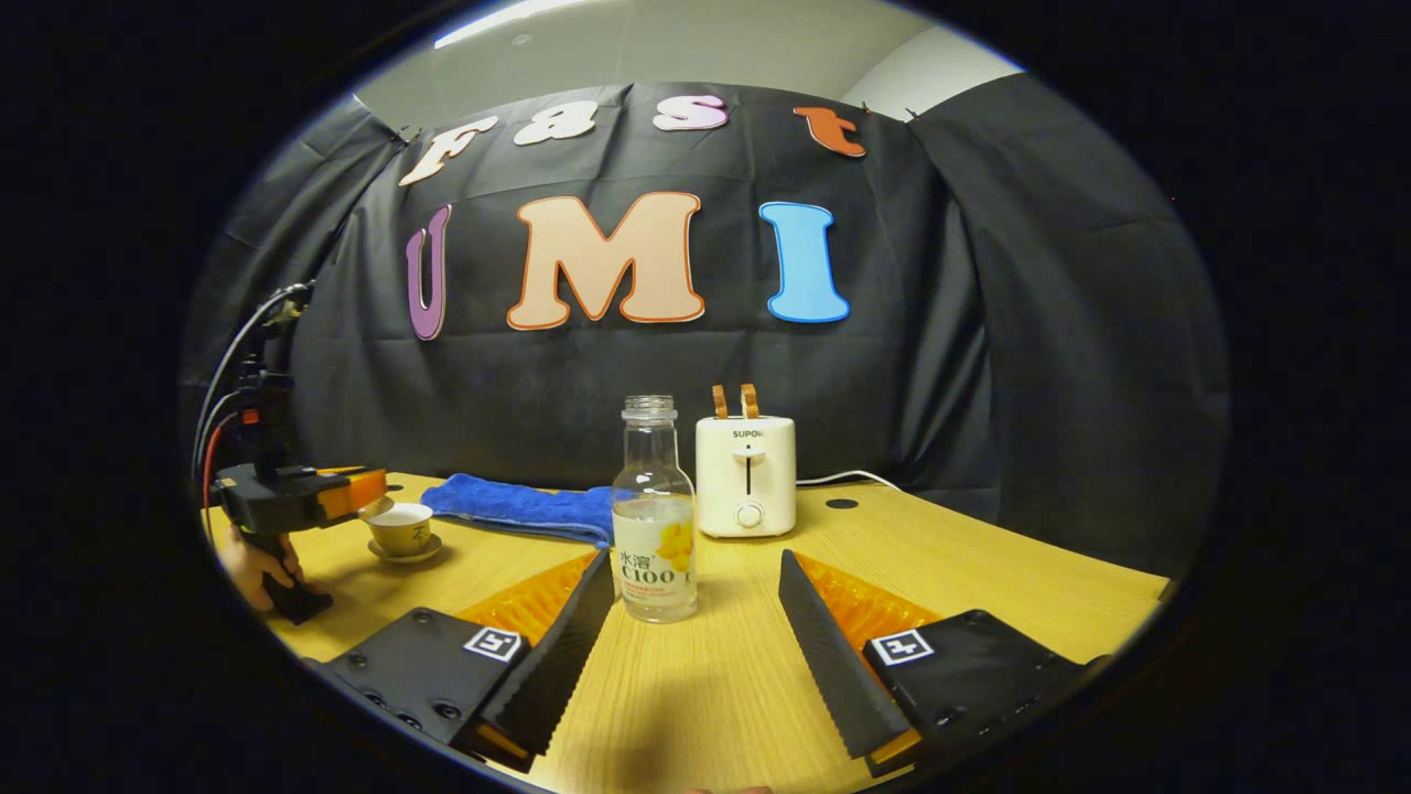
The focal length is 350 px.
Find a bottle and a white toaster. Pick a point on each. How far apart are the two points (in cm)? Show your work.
Bottle: at (654, 494), depth ≈ 24.5 cm
White toaster: at (746, 470), depth ≈ 42.9 cm
Offset across the image ≈ 8.9 cm
Depth offset = 42.9 - 24.5 = 18.4 cm
Straight-line distance = √(offset across the image² + depth offset²) = √(8.9² + 18.4²) = 20.4 cm
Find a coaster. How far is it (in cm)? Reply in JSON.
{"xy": [433, 544], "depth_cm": 29.0}
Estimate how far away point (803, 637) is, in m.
0.10
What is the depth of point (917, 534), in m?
0.39
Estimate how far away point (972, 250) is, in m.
0.61
